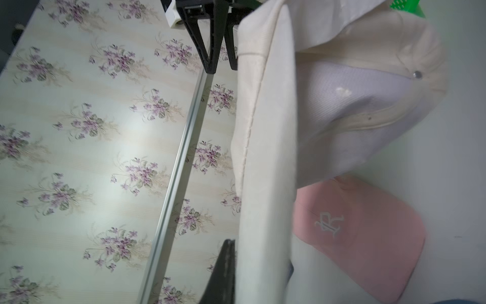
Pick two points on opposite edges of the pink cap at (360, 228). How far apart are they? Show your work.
Real size ≈ 16.2 cm
Opposite edges: (334, 262), (388, 193)
Apparent size = √((388 − 334)² + (262 − 193)²) = 88 px
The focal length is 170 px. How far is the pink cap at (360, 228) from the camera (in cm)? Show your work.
Depth = focal length × real size / apparent size = 170 × 16.2 / 88 = 31.3 cm
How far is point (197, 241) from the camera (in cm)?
59.8
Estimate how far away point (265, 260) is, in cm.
5.9
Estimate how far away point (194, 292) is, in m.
0.57
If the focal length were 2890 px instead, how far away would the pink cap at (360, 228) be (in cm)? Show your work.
Depth = focal length × real size / apparent size = 2890 × 16.2 / 88 = 532.0 cm
